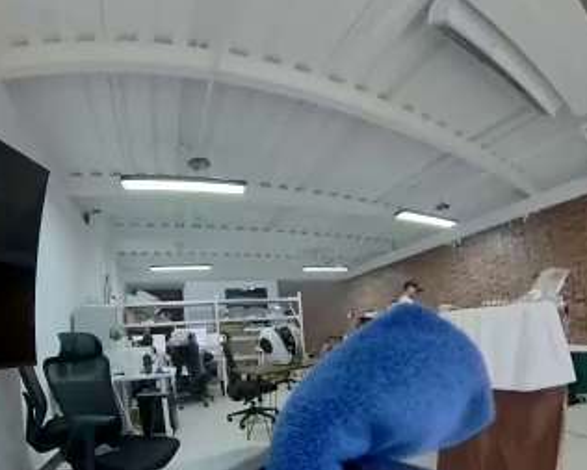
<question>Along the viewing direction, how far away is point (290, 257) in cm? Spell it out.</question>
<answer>five hundred six centimetres</answer>
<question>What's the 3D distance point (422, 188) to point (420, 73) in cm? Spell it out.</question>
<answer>one hundred ninety-four centimetres</answer>
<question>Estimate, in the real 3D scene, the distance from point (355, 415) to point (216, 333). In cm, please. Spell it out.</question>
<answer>four hundred seventy-four centimetres</answer>
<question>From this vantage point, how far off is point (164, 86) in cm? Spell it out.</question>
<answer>two hundred five centimetres</answer>
